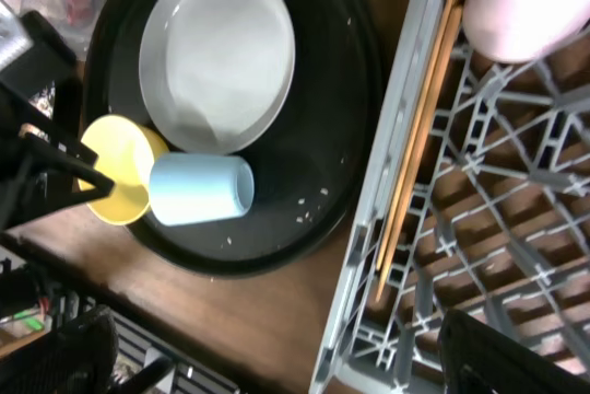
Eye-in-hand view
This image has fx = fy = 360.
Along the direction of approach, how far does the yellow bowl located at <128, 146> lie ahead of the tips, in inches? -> 13.7
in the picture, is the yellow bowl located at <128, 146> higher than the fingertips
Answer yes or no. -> Yes.
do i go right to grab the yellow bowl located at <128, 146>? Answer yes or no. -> No.
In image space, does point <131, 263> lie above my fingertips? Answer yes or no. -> Yes.
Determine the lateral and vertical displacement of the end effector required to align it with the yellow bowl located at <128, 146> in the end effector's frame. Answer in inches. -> 7.1 to the left / 2.1 down
